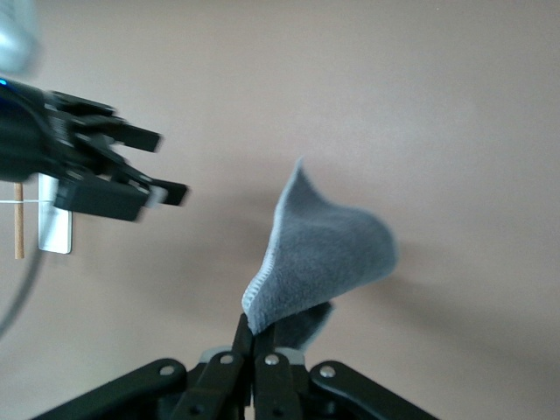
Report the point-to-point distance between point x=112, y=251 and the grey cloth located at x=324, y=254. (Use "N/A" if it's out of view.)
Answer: around 71.2cm
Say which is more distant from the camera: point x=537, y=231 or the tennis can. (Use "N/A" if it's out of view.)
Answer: N/A
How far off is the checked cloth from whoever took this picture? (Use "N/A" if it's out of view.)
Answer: N/A
